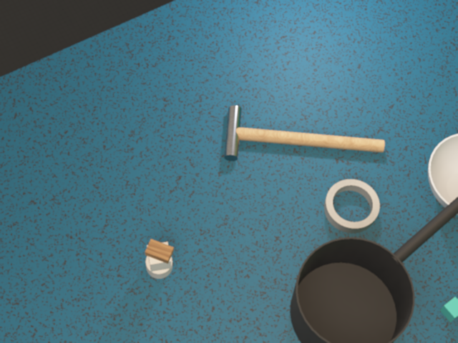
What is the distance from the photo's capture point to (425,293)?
1.551 metres

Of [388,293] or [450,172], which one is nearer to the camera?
[388,293]

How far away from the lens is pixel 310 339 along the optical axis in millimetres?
1431

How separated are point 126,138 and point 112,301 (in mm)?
330

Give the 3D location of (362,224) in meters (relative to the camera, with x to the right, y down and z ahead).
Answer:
(0.247, 0.097, 1.579)

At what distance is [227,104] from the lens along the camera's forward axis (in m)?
1.708

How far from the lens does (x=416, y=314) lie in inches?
60.33

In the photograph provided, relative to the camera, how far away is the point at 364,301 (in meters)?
1.534

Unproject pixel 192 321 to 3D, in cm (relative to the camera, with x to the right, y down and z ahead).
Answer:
(-6.5, 26.6, 150.6)

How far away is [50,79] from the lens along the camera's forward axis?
5.623ft

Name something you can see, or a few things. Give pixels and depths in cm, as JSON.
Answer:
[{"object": "hammer", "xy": [289, 138], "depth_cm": 165.3}, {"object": "block", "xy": [159, 251], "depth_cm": 147.8}]

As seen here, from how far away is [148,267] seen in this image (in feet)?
4.984

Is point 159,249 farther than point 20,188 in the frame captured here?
No

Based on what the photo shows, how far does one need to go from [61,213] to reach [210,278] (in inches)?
12.02

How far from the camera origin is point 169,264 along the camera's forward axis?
4.917 feet

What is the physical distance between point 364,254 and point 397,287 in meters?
0.081

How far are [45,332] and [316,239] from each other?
51.8cm

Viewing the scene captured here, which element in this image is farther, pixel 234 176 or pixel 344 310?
pixel 234 176
